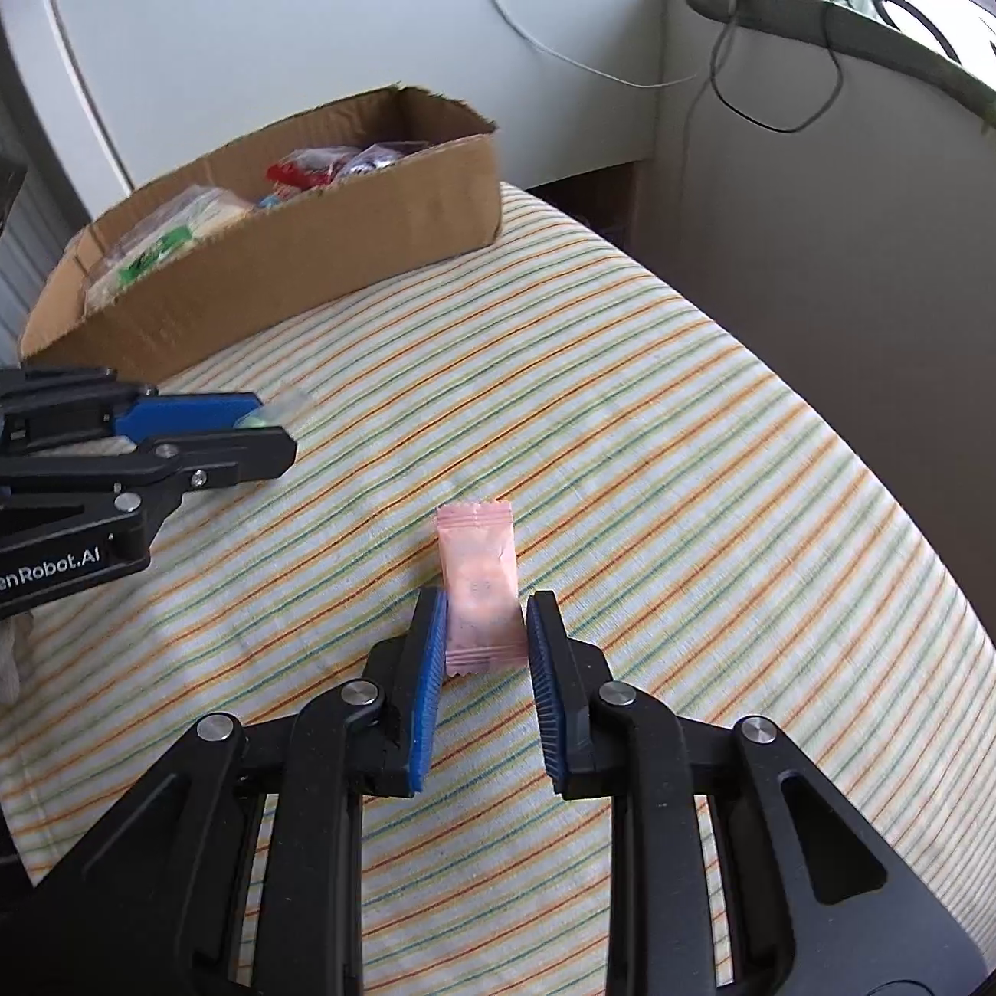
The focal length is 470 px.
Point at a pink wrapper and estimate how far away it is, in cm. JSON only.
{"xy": [484, 641], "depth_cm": 11.6}
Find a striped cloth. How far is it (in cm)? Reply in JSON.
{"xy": [706, 530], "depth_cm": 13.4}
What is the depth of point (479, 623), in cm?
11.7
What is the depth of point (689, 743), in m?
0.07
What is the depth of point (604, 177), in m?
0.58
